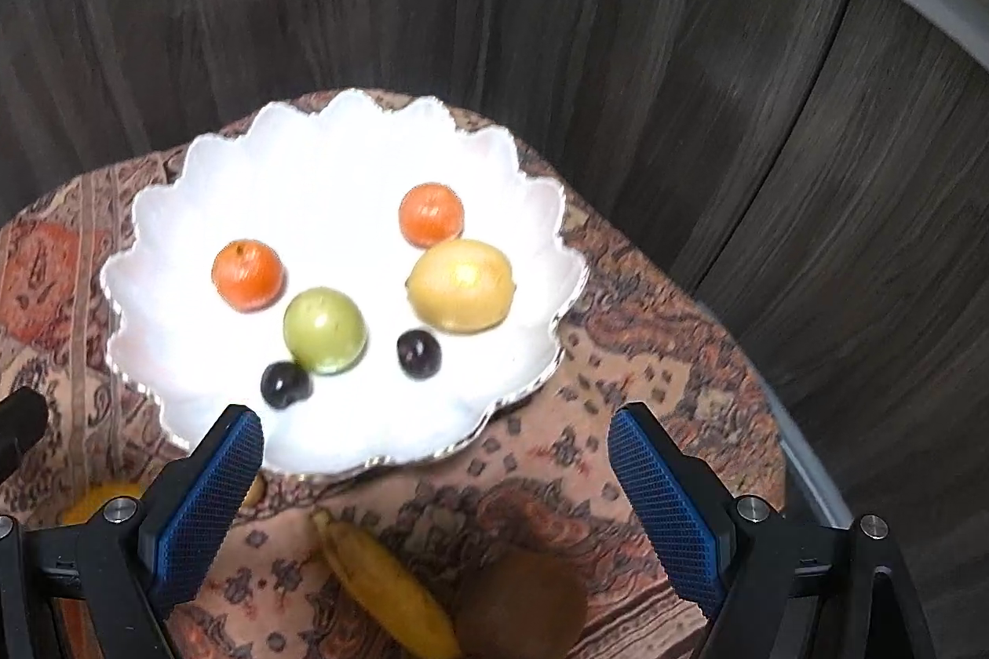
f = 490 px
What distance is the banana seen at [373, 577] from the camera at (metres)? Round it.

0.19 m

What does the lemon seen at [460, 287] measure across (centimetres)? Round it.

6 cm

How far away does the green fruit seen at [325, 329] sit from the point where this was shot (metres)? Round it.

0.25 m

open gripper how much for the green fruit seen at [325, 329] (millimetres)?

45 mm

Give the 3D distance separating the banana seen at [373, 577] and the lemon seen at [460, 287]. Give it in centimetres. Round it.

16 cm

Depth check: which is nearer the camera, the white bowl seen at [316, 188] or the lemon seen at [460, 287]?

the lemon

